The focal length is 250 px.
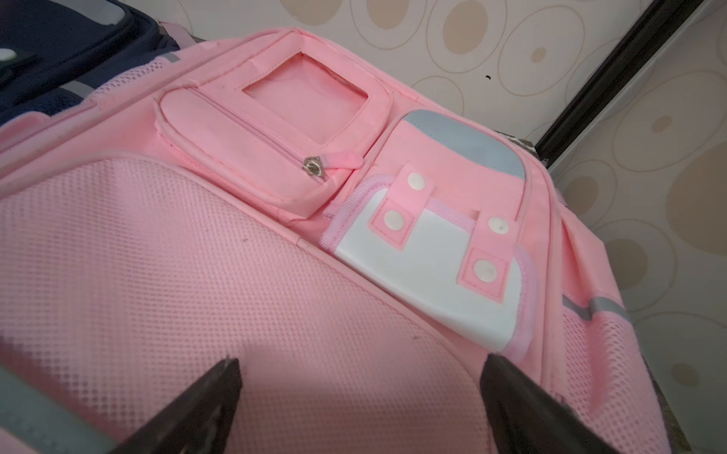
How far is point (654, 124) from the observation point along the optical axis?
0.327 meters

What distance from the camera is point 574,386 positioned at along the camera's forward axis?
138mm

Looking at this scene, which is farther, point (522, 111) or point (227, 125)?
point (522, 111)

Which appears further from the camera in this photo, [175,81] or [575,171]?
[575,171]

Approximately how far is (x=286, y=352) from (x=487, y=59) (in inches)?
17.86

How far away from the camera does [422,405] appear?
10.5cm

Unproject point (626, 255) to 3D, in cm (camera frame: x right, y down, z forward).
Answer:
(32.1, 3.3, 30.7)

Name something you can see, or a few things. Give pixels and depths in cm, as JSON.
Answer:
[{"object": "metal zipper slider", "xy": [312, 165], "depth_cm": 15.7}]

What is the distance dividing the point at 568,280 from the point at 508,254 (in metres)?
0.074

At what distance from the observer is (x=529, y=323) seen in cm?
13.7

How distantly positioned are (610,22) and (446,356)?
0.476m

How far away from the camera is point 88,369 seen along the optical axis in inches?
3.36

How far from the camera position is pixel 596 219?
35.5cm

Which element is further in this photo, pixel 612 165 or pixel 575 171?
pixel 575 171

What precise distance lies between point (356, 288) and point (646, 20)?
19.27 inches

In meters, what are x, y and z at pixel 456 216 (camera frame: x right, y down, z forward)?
(0.062, -0.006, 0.166)

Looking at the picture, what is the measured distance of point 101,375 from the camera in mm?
86

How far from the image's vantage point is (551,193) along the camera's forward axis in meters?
0.211
